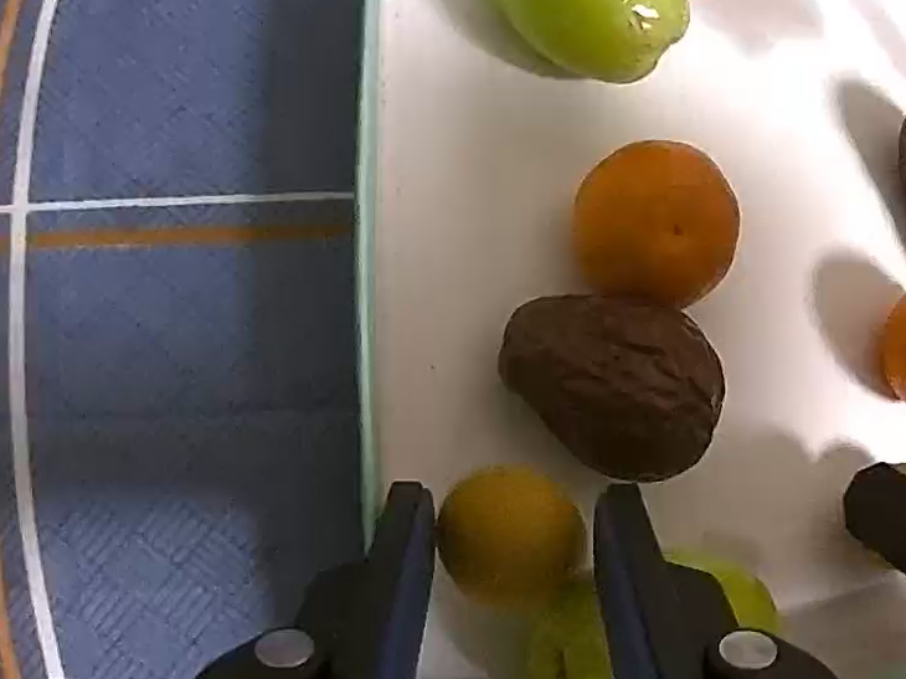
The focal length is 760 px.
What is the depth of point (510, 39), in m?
0.177
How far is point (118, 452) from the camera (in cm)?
13.1
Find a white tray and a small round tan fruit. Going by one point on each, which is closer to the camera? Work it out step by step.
White tray: pixel (840, 10), depth ≈ 22.3 cm
Small round tan fruit: pixel (509, 530), depth ≈ 12.0 cm
Compare the depths: 12.0 < 22.3
Closer to the camera: small round tan fruit
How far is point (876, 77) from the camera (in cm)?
22.0
